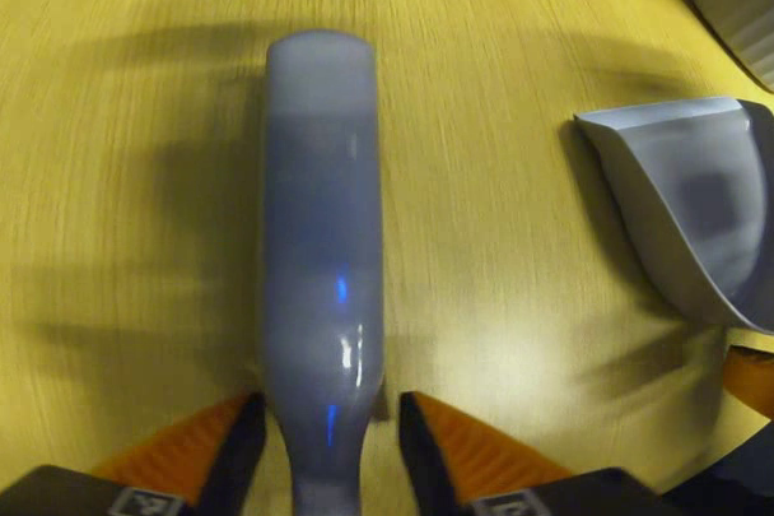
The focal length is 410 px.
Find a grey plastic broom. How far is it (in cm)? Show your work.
Position in the image: (320, 224)
Edge pixels: (261, 347), (382, 347)
Apparent size = 382 - 261 = 121 px
True size ≈ 3.5 cm
Depth = focal length · true size / apparent size = 410 · 3.5 / 121 = 11.9 cm
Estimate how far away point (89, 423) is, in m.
0.138
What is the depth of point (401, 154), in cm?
16.9
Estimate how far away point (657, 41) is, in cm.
19.9
